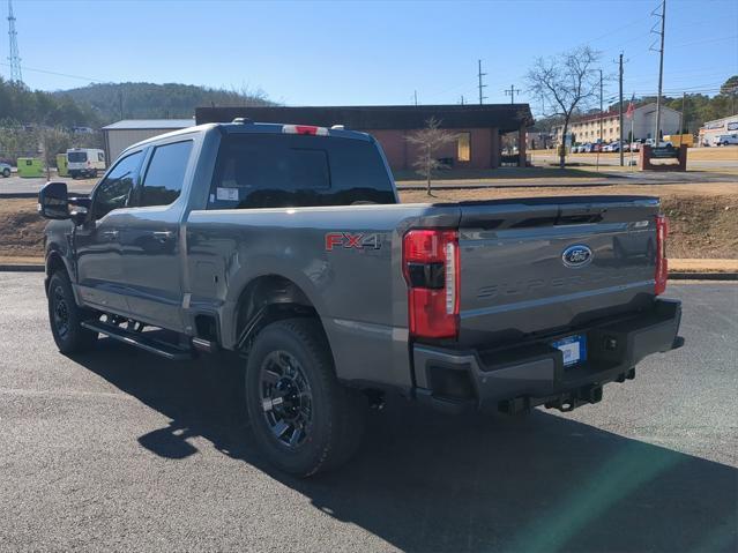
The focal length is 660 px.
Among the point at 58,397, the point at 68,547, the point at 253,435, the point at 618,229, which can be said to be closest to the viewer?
the point at 68,547

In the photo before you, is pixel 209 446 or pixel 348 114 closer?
pixel 209 446

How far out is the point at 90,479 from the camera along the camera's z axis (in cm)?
400

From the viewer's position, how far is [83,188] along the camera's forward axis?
3539cm

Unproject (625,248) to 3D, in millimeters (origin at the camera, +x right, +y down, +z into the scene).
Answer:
(1552, -168, 4017)

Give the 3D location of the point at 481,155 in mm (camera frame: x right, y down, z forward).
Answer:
(7457, -8070, 44162)

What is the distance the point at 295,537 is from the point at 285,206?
2.59m

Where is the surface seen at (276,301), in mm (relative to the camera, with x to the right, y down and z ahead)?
(-570, 157, 4097)

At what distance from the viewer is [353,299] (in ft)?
11.3

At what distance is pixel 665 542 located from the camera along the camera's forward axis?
10.7ft

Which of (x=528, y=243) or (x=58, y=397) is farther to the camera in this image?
(x=58, y=397)

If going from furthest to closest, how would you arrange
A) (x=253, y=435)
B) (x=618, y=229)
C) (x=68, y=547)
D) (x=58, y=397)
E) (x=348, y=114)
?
1. (x=348, y=114)
2. (x=58, y=397)
3. (x=253, y=435)
4. (x=618, y=229)
5. (x=68, y=547)

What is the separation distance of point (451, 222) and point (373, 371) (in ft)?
2.91

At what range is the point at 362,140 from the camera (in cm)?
569

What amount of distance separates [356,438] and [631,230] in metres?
2.07

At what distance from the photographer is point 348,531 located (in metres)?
3.41

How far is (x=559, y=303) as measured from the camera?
3649 mm

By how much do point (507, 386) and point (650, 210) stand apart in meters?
1.72

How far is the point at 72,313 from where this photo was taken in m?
6.76

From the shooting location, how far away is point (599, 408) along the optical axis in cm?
522

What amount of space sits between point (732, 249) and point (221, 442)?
14.2 m

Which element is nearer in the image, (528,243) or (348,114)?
(528,243)

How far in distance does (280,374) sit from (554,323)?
65.9 inches
